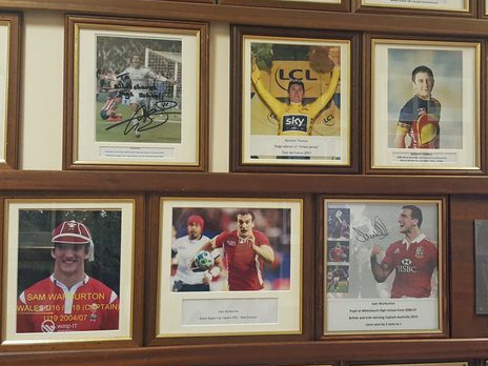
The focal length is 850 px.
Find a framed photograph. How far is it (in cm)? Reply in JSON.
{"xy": [136, 95], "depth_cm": 223.9}
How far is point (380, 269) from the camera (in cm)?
232.1
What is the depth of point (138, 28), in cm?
223.9
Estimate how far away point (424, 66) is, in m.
2.350
